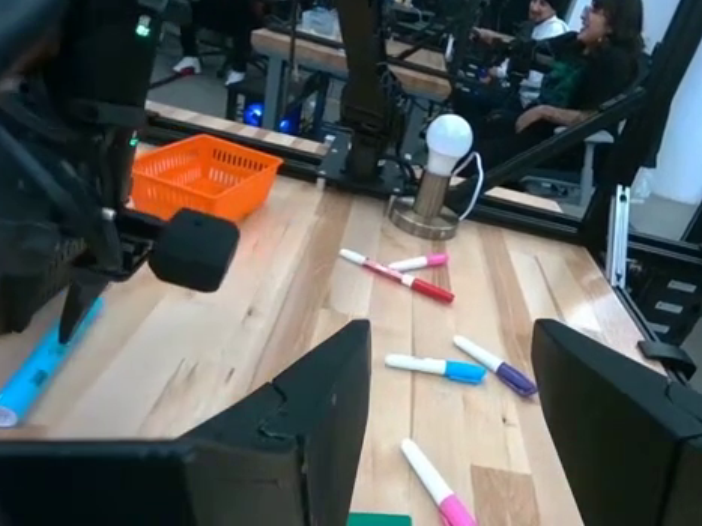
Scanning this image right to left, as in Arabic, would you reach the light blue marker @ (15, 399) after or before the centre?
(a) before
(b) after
(b)
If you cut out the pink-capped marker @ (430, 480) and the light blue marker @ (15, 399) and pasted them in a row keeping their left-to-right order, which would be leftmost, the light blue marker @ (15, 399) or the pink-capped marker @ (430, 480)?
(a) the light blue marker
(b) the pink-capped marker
(a)
